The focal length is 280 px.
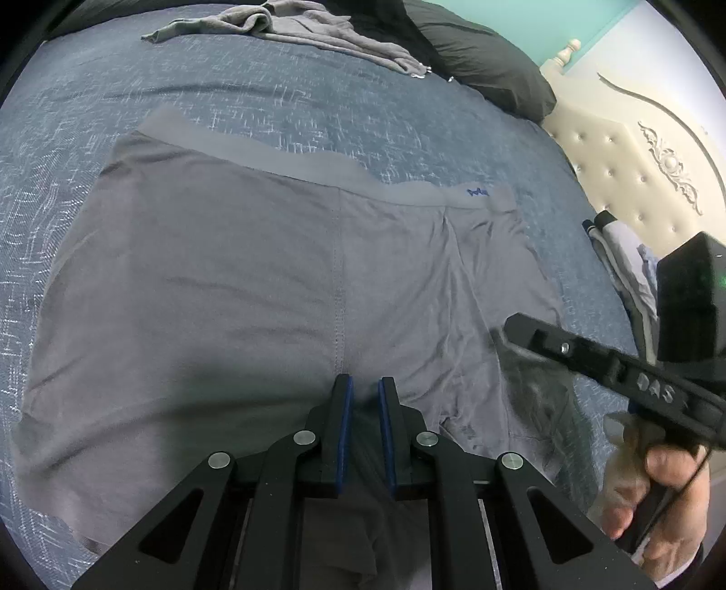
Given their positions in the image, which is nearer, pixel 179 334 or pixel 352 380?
pixel 179 334

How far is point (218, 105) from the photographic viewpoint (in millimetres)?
146

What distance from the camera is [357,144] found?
0.19 m

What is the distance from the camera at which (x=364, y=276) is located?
0.14 meters

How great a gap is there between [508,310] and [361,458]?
0.499 feet

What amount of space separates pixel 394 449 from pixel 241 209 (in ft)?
0.39

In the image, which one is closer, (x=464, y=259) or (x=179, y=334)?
(x=179, y=334)

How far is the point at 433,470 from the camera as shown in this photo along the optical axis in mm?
66

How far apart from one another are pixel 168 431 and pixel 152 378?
0.067ft

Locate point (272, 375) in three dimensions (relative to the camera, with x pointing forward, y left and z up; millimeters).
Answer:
(103, 36, -26)

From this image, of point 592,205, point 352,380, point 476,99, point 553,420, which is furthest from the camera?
point 592,205

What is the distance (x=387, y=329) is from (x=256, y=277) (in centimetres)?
6.5

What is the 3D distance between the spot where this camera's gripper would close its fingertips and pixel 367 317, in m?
0.03

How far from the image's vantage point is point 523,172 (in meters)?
0.41

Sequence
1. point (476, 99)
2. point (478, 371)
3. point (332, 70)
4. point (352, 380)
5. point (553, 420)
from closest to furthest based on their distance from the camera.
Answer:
point (352, 380) → point (478, 371) → point (553, 420) → point (332, 70) → point (476, 99)

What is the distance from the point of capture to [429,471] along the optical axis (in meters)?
0.07

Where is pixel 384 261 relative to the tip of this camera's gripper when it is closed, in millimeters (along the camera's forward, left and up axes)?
(17, -11, 60)

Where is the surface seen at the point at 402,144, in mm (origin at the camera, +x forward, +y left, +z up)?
(230, -36, 155)

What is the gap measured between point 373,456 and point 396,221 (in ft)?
0.42

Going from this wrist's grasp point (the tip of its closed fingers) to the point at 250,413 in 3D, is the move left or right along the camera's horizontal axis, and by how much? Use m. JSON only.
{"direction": "left", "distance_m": 0.043}

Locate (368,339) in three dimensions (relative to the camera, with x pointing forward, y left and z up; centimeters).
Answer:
(12.8, -0.2, -1.4)

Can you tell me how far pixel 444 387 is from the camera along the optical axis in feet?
0.46

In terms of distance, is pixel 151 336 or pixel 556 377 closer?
pixel 151 336

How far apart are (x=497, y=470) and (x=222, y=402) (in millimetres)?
95

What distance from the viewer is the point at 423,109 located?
0.33 meters

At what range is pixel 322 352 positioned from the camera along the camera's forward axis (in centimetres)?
11.6

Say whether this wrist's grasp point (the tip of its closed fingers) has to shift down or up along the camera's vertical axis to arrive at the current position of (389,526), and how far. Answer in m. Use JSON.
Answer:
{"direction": "down", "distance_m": 0.062}
